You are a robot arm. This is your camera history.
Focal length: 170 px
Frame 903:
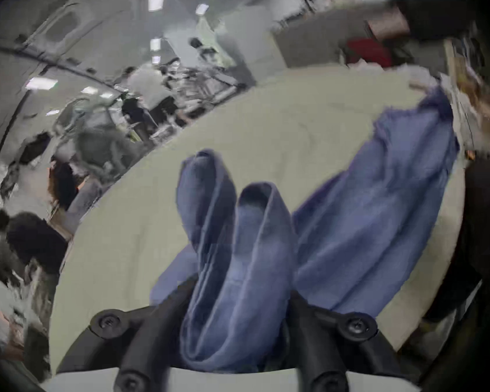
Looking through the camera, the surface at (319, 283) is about 12.3 cm away.
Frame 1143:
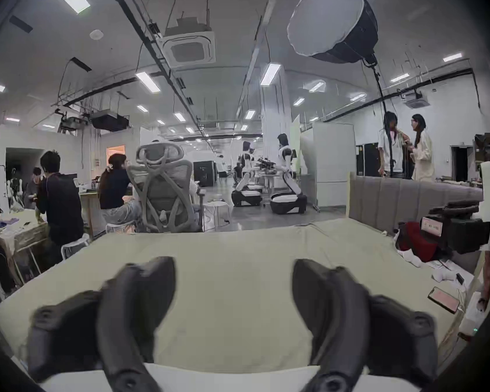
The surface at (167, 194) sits 117.5 cm from the camera.
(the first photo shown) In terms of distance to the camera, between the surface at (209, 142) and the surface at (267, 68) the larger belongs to the surface at (267, 68).
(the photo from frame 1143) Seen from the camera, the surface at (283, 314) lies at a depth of 41.6 cm.
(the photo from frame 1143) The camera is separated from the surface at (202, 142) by 747.5 cm.
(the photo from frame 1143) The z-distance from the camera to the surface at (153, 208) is 116.4 cm.
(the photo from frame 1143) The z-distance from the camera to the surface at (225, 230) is 248.3 cm.
